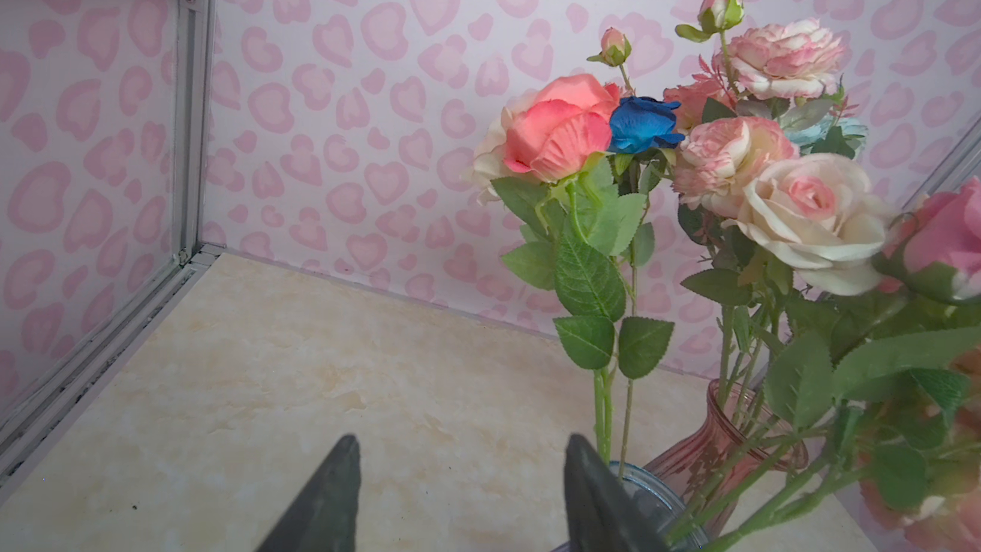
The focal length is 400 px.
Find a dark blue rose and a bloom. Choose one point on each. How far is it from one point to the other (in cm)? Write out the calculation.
Dark blue rose: at (640, 120), depth ≈ 27.5 cm
Bloom: at (784, 58), depth ≈ 25.4 cm
Offset across the image ≈ 8.8 cm
Depth offset = 27.5 - 25.4 = 2.1 cm
Straight-line distance = sqrt(offset across the image^2 + depth offset^2) = sqrt(8.8^2 + 2.1^2) = 9.0 cm
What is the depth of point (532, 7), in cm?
58.0
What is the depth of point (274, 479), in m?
0.422
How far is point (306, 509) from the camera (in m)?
0.071
